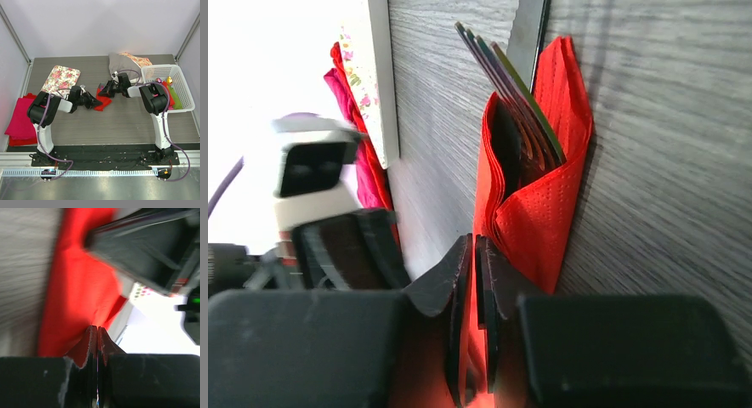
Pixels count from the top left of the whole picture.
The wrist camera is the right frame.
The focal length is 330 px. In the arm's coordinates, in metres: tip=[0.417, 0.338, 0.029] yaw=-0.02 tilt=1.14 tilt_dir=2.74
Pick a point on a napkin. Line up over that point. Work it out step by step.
Napkin: at (540, 213)
Going straight down, the gripper lands at: (505, 235)
Error right in the image ≈ 0.037 m
Error up in the image ≈ 0.036 m
Image right, in the arm's axes = (cos(yaw), sin(yaw)) = (cos(-0.02), sin(-0.02)) = (1.000, -0.020)
Image up, in the arm's axes = (-sin(yaw), cos(yaw)) = (0.020, 1.000)
Move = error right × image right + error up × image up = 0.037 × (1.000, -0.020) + 0.036 × (0.020, 1.000) = (0.038, 0.035) m
Target = tip + move = (0.417, 0.338) + (0.038, 0.035) = (0.455, 0.373) m
Length of the move = √(0.038² + 0.035²) = 0.052 m
Lined up before the move (within 0.02 m)? 0.052 ≥ 0.02, so no
